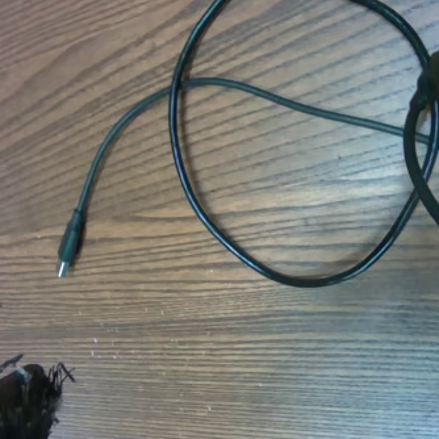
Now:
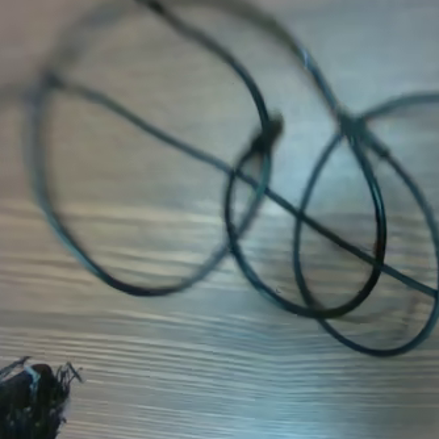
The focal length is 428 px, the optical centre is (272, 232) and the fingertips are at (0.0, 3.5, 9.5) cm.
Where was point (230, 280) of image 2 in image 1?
[414, 257]
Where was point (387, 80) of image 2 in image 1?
out of view
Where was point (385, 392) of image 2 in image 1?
out of view
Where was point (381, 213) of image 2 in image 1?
out of view
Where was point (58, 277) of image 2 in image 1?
[223, 280]
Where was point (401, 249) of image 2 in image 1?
out of view
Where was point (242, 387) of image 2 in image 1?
[437, 378]
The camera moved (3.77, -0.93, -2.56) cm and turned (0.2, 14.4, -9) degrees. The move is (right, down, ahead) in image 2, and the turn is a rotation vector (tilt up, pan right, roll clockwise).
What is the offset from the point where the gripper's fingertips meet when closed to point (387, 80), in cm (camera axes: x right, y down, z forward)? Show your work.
Same point in image 1: out of view, so can't triangulate
Depth by eye ≈ 23.9 cm
Right of the camera = (x − centre x) × depth ÷ focal length = (387 − 272) × 23.9 ÷ 428 = 6.4 cm
Down from the camera = (y − centre y) × depth ÷ focal length = (80 − 232) × 23.9 ÷ 428 = -8.5 cm
From the fingertips = (right, down, depth) − fingertips = (6.4, -8.5, 23.9) − (0.0, 3.5, 9.5) = (6.4, -12.0, 14.4) cm
Between the fingers? no
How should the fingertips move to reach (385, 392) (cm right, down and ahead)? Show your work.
Same point in image 1: out of view, so can't triangulate
Depth by eye ≈ 25.3 cm
Right of the camera = (x − centre x) × depth ÷ focal length = (385 − 272) × 25.3 ÷ 428 = 6.7 cm
Down from the camera = (y − centre y) × depth ÷ focal length = (392 − 232) × 25.3 ÷ 428 = 9.5 cm
From the fingertips = (right, down, depth) − fingertips = (6.7, 9.5, 25.3) − (0.0, 3.5, 9.5) = (6.7, 6.0, 15.8) cm
Between the fingers? no
